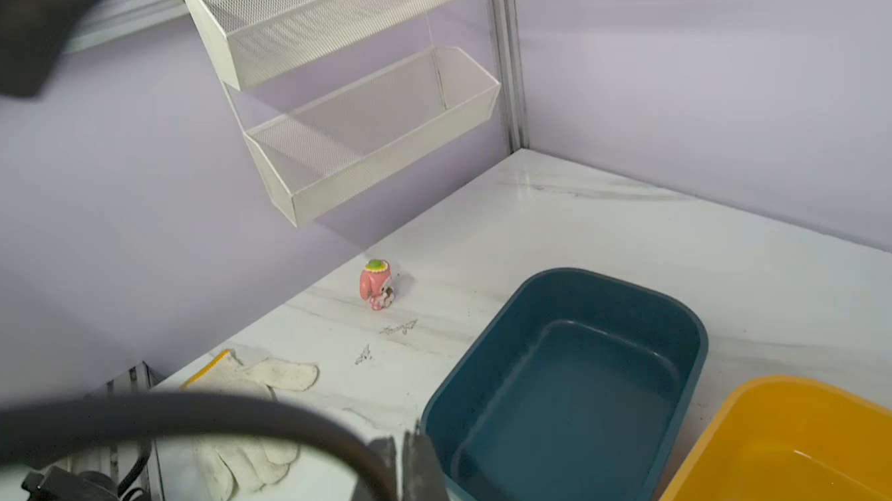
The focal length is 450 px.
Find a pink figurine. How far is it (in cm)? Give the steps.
Location: (373, 281)
Edges: (377, 259), (377, 309)
Apparent size = 309 − 259 = 50 px
Physical size ≈ 6.4 cm
Depth = focal length × physical size ÷ apparent size = 450 × 6.4 ÷ 50 = 57.6 cm
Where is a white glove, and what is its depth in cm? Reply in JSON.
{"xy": [253, 461], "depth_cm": 44.0}
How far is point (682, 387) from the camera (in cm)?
39.0
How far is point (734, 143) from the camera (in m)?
0.564
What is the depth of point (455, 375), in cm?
39.6
